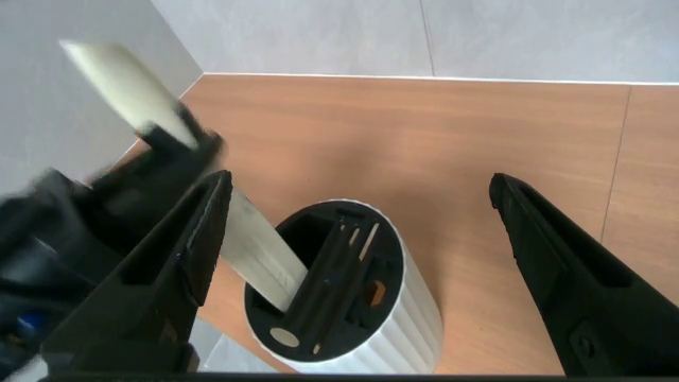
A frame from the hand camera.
Q1. What's the range from the camera to pixel 483,94, in mm? Roughly is fine.
A1. 658

Q2. From the camera's viewpoint, is pixel 49,23 closer in than pixel 498,66?
A2. no

Q3. depth from camera for pixel 279,189
Use mm. Roughly is fine.
A3. 703

Q4. Which object, pixel 331,117 or pixel 303,193, has more distance to the camera?
A4. pixel 331,117

Q5. What is the true 3D distance from pixel 498,66 to pixel 331,117, in mm? Roughly is fine.
A5. 351

Q6. Between pixel 303,193 and pixel 279,189, what's the distance, in mm? Roughly is fine.
A6. 63

Q7. how far away is pixel 483,94 from pixel 49,23
Use mm. Roughly is fine.
A7. 992

